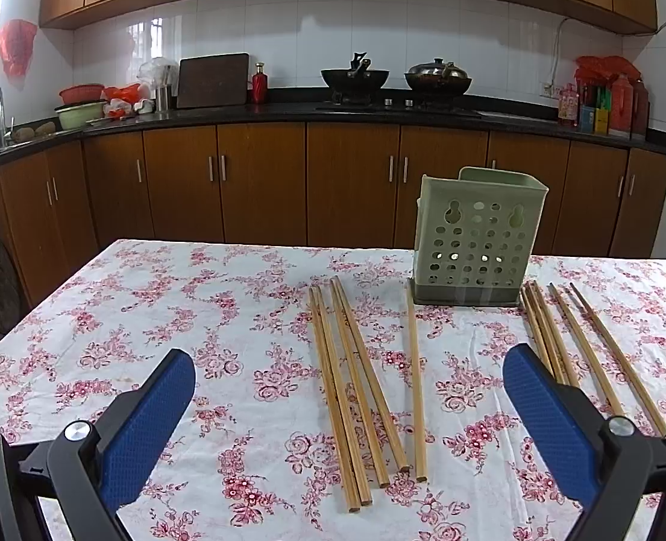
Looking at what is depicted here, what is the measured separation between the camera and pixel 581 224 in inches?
58.42

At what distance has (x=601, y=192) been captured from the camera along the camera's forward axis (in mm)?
1404

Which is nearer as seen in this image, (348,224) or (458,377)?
(458,377)

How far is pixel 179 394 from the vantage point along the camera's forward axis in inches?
4.07

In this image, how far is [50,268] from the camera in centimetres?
129.8

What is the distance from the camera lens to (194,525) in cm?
17.1

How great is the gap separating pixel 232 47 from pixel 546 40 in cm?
178.7

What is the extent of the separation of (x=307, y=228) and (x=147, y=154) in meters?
0.799

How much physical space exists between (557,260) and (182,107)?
6.425 ft

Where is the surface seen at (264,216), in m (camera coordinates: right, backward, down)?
(-0.292, -1.563, -0.227)

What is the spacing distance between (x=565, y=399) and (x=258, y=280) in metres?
0.388

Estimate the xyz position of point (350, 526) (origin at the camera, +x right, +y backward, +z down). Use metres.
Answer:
(0.008, -0.179, 0.150)

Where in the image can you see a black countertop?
(520, 114)

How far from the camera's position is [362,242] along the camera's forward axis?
1.600 metres

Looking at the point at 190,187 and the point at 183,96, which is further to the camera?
the point at 183,96

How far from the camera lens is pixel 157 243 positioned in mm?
525

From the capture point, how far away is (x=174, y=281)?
16.85 inches

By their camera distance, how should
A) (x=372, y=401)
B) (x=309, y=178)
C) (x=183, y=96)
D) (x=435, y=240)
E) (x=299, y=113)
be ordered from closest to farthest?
(x=372, y=401) → (x=435, y=240) → (x=299, y=113) → (x=309, y=178) → (x=183, y=96)
